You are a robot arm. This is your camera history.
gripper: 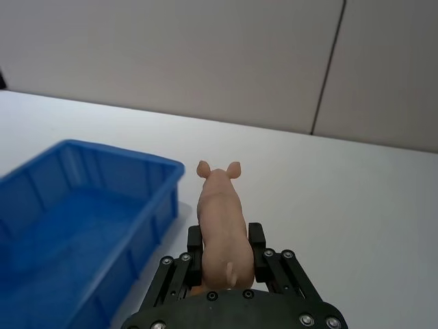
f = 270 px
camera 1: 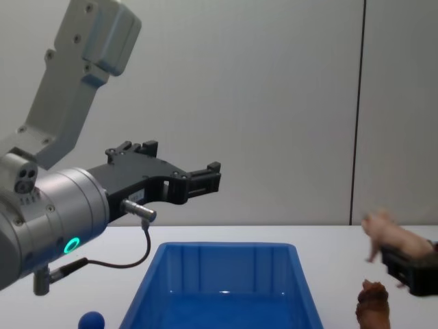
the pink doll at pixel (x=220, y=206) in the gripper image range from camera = 0.167 m
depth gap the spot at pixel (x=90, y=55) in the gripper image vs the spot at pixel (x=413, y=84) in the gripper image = 0.121 m
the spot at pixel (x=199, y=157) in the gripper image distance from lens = 0.471 m
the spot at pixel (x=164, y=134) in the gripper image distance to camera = 0.531 m
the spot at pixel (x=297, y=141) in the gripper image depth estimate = 0.529 m
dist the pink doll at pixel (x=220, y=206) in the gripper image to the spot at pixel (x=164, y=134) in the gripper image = 0.389 m
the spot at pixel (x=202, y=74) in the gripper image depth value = 0.551 m
